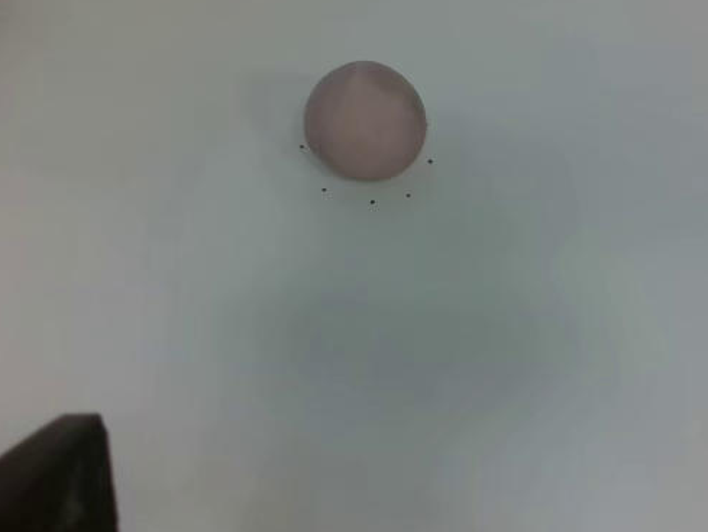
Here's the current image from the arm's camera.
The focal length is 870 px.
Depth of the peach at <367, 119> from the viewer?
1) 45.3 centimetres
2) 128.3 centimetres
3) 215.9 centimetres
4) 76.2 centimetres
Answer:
1
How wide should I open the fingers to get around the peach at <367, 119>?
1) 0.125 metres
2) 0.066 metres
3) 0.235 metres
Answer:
2
